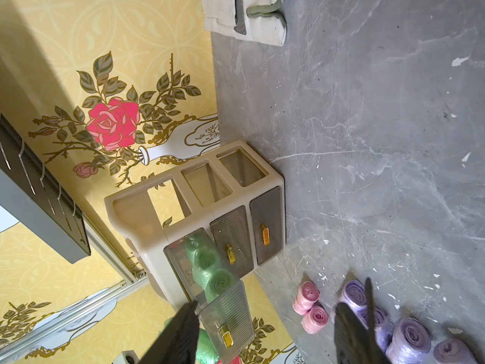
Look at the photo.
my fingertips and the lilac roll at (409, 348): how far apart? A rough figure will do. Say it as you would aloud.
Two hundred ninety-one millimetres.

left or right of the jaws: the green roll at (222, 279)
Left.

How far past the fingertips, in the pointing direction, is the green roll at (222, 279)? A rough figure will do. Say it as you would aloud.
One hundred eighty-six millimetres.

